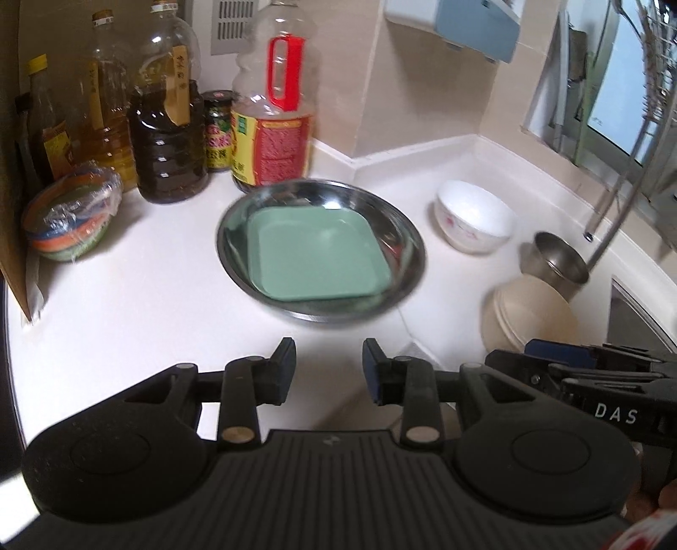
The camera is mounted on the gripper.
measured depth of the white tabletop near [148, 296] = 29.1 cm
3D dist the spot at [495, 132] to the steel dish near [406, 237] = 54.9 cm
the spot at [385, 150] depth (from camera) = 47.0 cm
